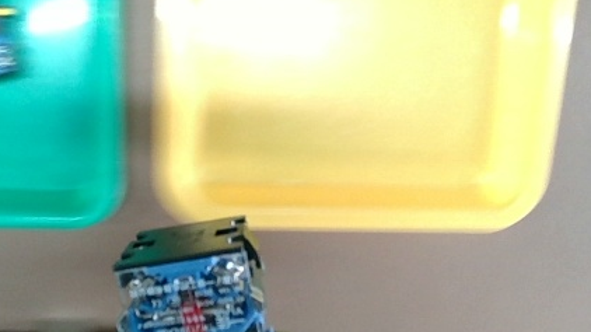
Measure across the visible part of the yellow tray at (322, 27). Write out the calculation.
Physical size ≈ 27.3 cm
Endpoints: (161, 25), (571, 31)
Size in the image = √((571 - 161)² + (31 - 25)²) = 410 px
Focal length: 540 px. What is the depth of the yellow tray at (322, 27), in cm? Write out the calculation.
Distance = focal length × physical size / size in the image = 540 × 27.3 / 410 = 36.0 cm
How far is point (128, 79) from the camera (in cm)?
35.9
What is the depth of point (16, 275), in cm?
37.7
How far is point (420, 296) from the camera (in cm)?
41.4
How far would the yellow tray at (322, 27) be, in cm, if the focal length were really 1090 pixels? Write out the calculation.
Distance = focal length × physical size / size in the image = 1090 × 27.3 / 410 = 72.6 cm
